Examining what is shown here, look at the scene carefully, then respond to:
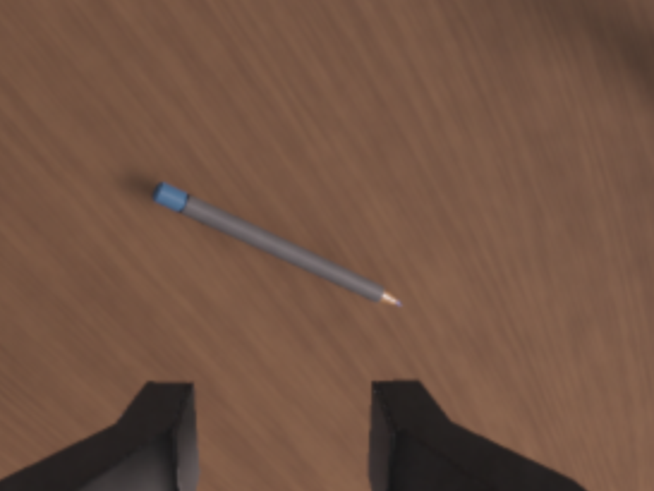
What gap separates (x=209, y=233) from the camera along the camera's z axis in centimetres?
22.8

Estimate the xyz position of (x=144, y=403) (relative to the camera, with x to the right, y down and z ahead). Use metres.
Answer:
(-0.036, 0.031, 0.123)

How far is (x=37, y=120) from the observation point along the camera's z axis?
192 millimetres

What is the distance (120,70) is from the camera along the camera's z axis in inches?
7.58

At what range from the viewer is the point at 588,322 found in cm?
30.6

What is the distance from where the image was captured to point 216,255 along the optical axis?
0.233 metres

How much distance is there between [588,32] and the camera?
0.760 ft

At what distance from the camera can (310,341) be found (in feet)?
0.862

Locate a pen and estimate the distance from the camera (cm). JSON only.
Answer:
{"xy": [269, 243], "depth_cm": 22.8}

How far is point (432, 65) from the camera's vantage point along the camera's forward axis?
22.2cm
